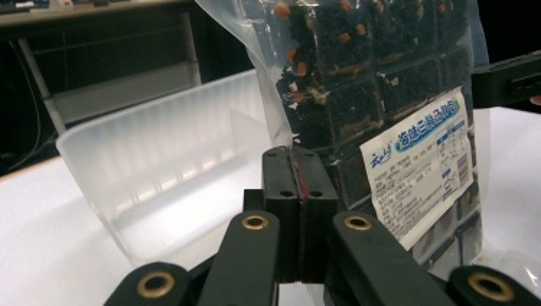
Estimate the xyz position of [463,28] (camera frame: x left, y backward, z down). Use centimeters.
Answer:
(-10.8, -17.9, -7.0)

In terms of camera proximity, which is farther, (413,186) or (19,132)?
(19,132)

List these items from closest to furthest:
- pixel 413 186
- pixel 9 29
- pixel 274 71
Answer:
pixel 274 71
pixel 413 186
pixel 9 29

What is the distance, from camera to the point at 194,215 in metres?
0.29

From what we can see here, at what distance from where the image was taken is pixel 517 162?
13.72 inches

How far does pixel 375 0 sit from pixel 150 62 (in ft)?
5.67

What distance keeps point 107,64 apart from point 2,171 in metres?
0.68

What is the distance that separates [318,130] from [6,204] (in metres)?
0.35

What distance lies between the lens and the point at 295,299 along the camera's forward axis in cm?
21.5

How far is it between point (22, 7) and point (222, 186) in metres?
1.16

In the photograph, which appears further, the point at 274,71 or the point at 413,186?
the point at 413,186

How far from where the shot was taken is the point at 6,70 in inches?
55.64

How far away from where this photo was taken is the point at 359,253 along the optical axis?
0.06 meters

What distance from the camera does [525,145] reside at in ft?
1.24

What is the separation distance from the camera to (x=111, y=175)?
0.921 ft

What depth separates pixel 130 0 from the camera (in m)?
1.25

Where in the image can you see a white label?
[421, 162]

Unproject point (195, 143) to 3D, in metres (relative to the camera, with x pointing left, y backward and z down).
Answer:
(0.081, -0.332, -0.010)

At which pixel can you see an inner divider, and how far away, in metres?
[244, 132], 0.338 metres
